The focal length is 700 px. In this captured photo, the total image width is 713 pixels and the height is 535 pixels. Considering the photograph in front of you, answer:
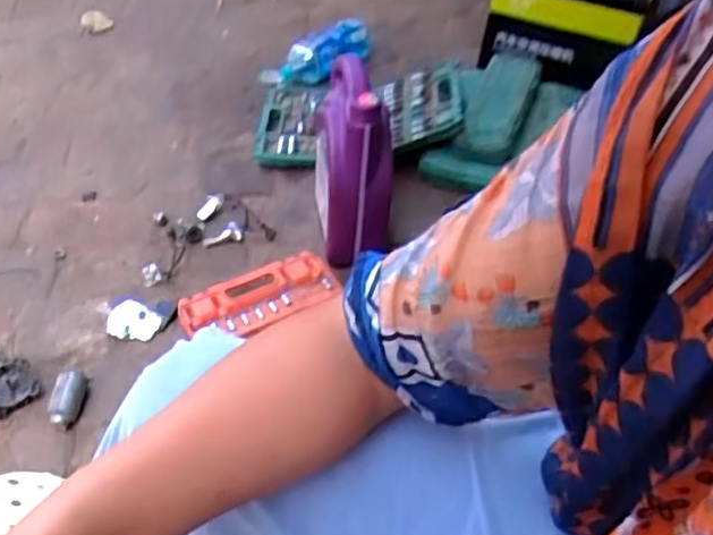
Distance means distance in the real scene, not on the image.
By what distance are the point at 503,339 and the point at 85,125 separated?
1088mm

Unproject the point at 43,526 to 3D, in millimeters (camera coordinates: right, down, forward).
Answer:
(-141, 117, 292)

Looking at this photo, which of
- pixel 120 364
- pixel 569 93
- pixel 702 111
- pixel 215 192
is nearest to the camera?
pixel 702 111

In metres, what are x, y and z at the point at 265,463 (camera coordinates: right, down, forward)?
(-0.049, 0.106, 0.369)

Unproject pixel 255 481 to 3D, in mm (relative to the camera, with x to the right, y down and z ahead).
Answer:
(-54, 115, 366)

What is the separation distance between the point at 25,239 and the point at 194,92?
49.0 cm

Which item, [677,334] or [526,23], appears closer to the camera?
[677,334]

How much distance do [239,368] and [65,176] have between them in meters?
0.899

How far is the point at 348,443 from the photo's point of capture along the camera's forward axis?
40.5 centimetres

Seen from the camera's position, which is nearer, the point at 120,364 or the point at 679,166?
the point at 679,166

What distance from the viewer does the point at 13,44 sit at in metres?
1.413

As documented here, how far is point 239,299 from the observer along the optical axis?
40.67 inches

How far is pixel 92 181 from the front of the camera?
44.95 inches

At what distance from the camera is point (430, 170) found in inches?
48.27

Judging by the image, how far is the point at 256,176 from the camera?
4.026 feet

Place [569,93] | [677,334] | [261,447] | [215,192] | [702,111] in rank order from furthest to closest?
1. [569,93]
2. [215,192]
3. [261,447]
4. [677,334]
5. [702,111]

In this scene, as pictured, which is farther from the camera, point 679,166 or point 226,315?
point 226,315

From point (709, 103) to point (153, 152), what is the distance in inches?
43.08

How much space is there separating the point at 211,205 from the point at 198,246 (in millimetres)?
76

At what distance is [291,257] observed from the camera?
1100 mm

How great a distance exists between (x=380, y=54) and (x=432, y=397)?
118.1cm

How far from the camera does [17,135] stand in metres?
1.232

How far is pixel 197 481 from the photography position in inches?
13.44
